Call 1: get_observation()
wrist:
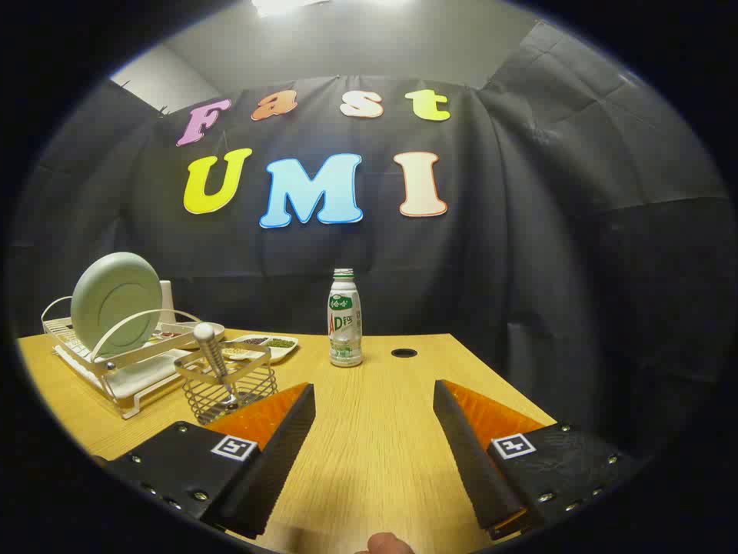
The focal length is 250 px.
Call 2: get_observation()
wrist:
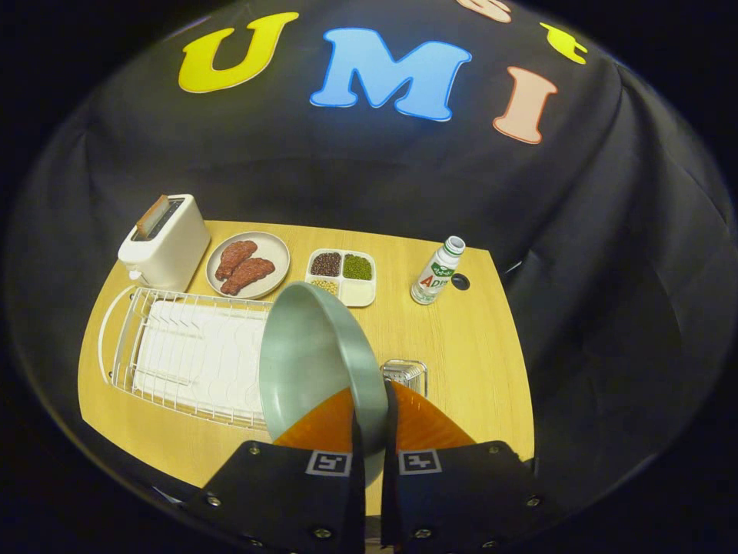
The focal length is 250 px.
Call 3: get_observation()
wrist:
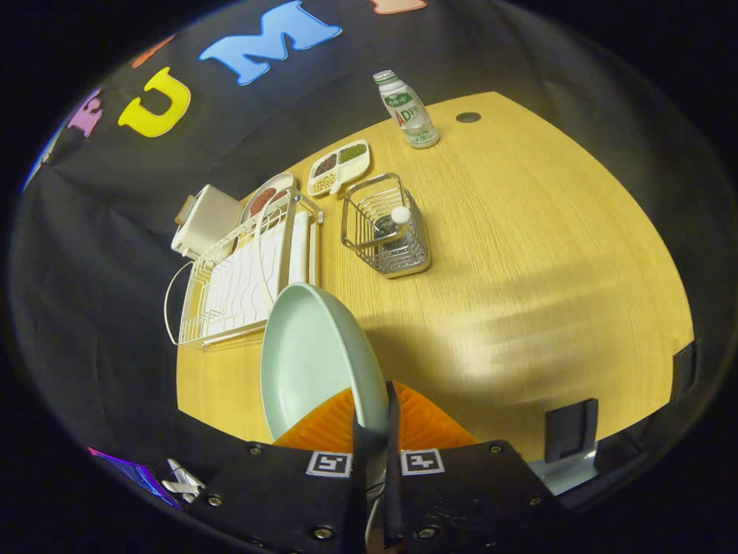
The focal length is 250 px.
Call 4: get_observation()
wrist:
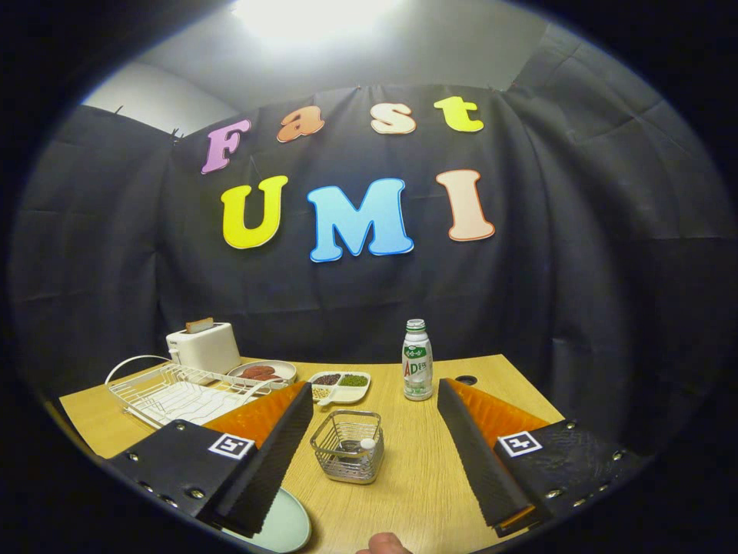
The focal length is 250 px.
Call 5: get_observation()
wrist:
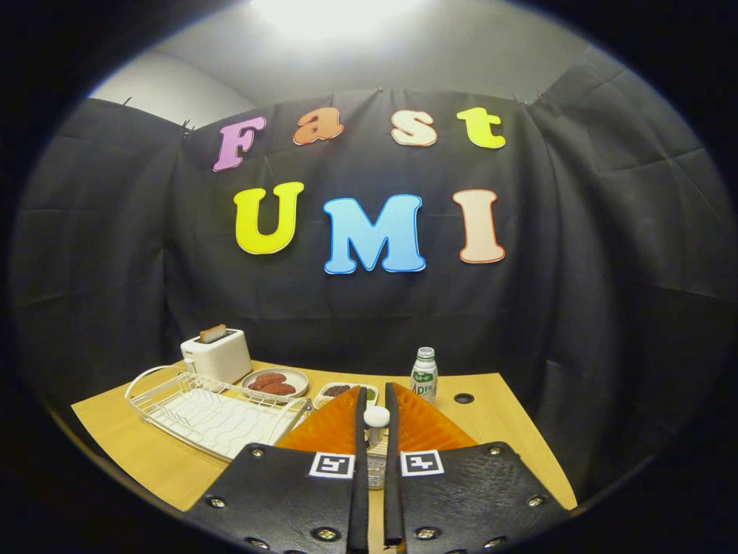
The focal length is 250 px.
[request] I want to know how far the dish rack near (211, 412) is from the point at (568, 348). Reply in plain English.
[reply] Straight line: 106.8cm.
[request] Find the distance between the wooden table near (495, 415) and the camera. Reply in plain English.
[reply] Estimated at 44.8cm.
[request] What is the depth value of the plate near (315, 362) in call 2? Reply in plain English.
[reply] The depth is 20.6cm.
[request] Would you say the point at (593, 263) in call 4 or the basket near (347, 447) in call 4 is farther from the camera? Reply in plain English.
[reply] The point at (593, 263) in call 4 is the more distant one.
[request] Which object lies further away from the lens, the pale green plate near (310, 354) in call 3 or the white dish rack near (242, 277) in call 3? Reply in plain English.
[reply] The white dish rack, I'd say.
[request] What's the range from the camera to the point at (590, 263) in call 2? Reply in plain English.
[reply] It's about 58.8cm away.
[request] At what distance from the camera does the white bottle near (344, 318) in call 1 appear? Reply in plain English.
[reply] Close to 42.0cm.
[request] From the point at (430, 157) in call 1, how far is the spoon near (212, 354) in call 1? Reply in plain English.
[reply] approx 91.2cm
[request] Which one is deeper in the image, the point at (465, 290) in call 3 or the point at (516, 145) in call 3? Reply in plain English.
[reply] That's the point at (516, 145) in call 3.
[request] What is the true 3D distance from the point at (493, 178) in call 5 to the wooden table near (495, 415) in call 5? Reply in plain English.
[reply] Best guess: 86.0cm.
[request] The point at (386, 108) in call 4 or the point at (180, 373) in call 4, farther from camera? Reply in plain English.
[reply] the point at (386, 108) in call 4
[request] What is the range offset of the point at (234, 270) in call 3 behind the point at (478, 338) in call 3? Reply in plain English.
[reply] Close to 30.2cm.
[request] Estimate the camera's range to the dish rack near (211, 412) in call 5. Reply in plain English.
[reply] It's about 43.2cm away.
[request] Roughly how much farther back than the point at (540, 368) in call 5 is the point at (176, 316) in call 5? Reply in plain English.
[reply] by 19.2cm
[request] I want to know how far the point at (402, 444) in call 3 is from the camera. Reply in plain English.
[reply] The camera is 7.4cm from the point at (402, 444) in call 3.
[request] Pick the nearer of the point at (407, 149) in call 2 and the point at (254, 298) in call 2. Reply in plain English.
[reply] The point at (254, 298) in call 2, it seems.
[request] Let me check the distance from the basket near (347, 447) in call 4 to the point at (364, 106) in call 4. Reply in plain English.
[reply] ~121.2cm
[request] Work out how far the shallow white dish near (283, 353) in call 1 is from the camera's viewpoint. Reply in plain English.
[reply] That's 44.5cm.
